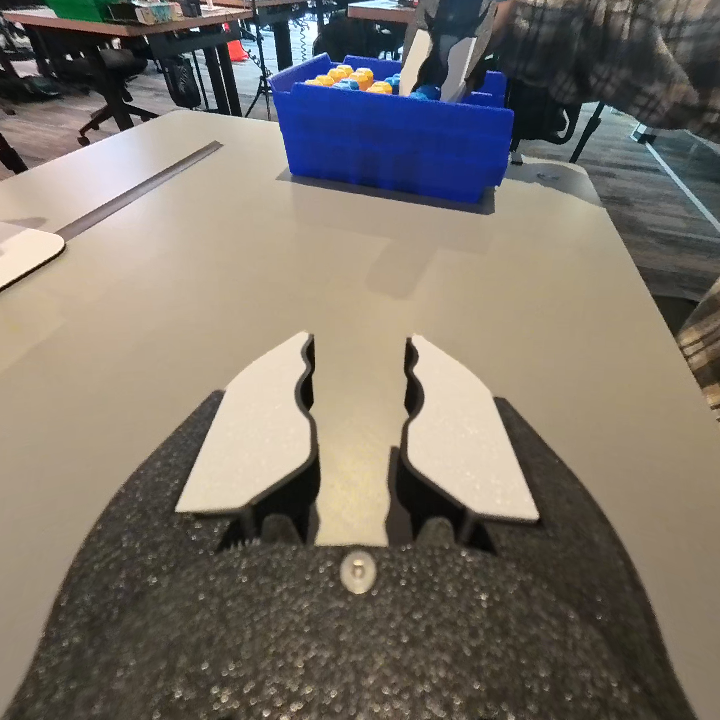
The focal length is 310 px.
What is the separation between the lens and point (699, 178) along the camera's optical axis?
2.402 meters

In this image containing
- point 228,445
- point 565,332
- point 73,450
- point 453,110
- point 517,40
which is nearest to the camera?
point 228,445

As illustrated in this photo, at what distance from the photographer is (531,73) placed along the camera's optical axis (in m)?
0.414

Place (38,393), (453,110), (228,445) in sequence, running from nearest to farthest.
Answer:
1. (228,445)
2. (38,393)
3. (453,110)

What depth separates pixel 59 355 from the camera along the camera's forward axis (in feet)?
0.737

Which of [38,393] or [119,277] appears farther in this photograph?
[119,277]

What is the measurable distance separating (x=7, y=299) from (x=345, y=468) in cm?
31.7

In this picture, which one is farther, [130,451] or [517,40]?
[517,40]

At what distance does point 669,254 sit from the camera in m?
1.736

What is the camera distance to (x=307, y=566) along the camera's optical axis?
50 mm

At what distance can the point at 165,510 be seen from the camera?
2.41 inches

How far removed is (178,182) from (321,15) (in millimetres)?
4177

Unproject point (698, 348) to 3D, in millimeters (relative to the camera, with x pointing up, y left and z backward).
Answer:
(11, -303, -274)

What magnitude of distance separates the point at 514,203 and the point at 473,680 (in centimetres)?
48.9

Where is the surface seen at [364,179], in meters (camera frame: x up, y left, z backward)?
(0.245, -0.007, -0.417)

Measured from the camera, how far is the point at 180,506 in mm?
62

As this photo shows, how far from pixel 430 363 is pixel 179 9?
2746 millimetres

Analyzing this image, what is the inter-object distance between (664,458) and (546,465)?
0.644 feet

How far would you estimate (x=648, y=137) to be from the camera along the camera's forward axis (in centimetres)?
295.3

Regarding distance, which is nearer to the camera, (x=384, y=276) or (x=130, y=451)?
(x=130, y=451)

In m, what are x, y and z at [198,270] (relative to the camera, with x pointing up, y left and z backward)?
(0.085, 0.154, -0.294)

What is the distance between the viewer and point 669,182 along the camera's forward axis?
239.4cm

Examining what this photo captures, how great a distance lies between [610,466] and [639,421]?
4.9cm
